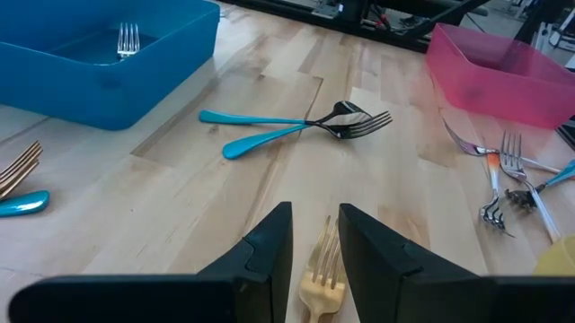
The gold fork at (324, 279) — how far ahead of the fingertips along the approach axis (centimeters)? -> Roughly 5.5 centimeters.
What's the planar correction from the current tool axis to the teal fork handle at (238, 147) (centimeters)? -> 5.9 centimeters to the left, 2.3 centimeters down.
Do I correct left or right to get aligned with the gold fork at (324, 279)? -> Right.
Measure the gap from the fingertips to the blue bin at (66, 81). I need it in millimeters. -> Roughly 243 millimeters.
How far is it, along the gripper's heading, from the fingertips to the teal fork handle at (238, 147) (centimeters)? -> Roughly 16.6 centimeters.
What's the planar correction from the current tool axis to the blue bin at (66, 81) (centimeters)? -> 19.1 centimeters to the left, 3.9 centimeters up.
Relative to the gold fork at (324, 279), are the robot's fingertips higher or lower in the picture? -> Higher.
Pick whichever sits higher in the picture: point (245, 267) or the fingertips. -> The fingertips.
